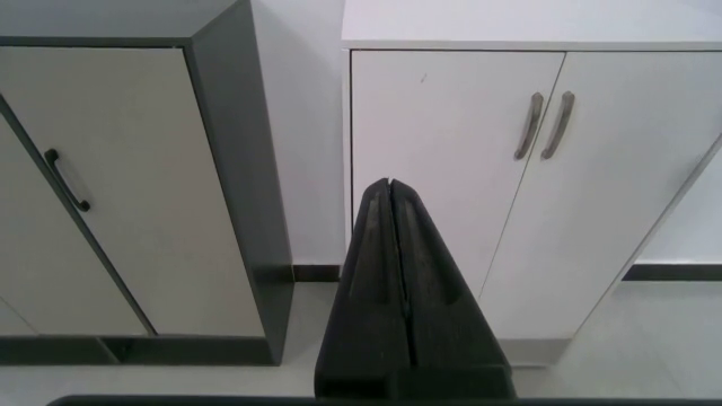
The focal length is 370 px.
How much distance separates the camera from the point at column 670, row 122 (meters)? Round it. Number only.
0.43
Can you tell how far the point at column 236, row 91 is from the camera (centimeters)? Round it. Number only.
49
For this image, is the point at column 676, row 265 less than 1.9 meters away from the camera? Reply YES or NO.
YES
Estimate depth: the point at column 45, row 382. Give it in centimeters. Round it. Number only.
77
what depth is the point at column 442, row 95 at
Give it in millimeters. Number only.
395
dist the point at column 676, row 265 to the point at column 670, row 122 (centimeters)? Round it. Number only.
77
